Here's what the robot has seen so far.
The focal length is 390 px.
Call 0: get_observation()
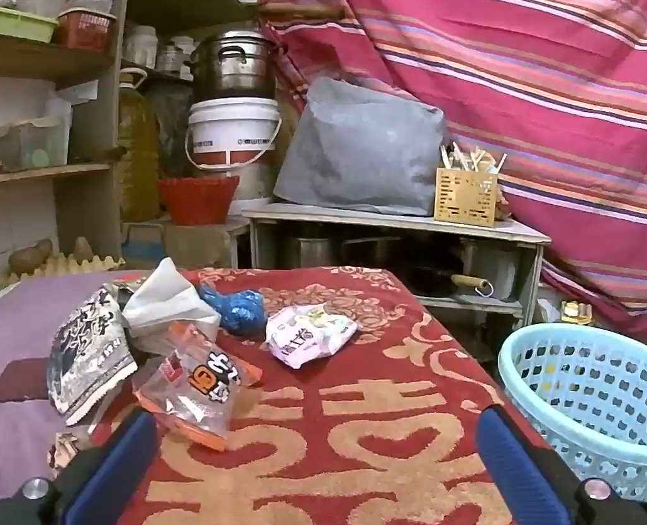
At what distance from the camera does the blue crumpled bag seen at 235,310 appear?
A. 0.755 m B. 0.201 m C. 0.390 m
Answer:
C. 0.390 m
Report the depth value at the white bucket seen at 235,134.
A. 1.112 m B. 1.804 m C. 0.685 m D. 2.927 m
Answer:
A. 1.112 m
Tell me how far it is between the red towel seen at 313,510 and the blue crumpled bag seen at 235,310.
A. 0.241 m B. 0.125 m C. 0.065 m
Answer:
A. 0.241 m
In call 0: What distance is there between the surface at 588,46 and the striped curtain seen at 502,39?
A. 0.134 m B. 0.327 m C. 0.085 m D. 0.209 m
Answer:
B. 0.327 m
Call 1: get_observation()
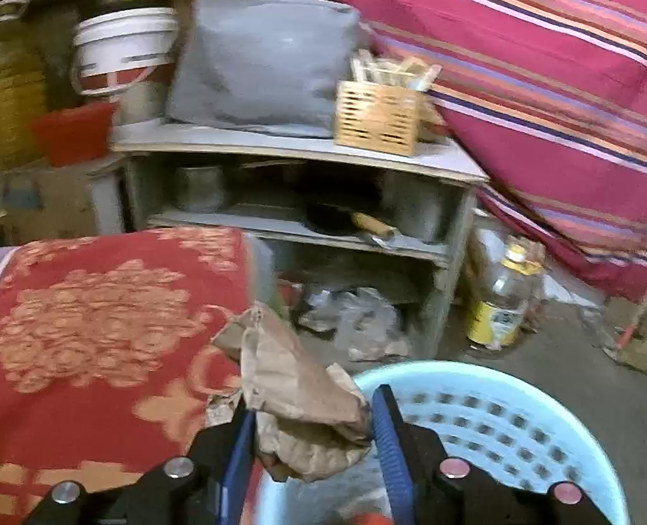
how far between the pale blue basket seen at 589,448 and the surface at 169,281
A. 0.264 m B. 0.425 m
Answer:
B. 0.425 m
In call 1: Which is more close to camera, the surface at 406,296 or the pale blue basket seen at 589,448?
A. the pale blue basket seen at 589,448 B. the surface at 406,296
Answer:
A. the pale blue basket seen at 589,448
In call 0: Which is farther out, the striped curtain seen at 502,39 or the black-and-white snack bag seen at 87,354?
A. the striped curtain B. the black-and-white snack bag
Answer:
A. the striped curtain
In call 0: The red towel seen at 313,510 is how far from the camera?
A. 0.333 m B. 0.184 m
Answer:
B. 0.184 m
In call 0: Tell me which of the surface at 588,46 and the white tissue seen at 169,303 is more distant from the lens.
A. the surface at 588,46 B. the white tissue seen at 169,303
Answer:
A. the surface at 588,46
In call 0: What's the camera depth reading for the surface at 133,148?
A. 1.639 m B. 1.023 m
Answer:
B. 1.023 m
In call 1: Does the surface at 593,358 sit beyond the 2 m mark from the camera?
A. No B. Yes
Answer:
A. No
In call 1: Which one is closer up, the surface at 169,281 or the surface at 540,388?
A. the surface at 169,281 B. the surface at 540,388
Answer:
A. the surface at 169,281
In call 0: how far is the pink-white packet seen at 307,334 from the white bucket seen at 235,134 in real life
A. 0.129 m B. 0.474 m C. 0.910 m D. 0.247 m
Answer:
C. 0.910 m
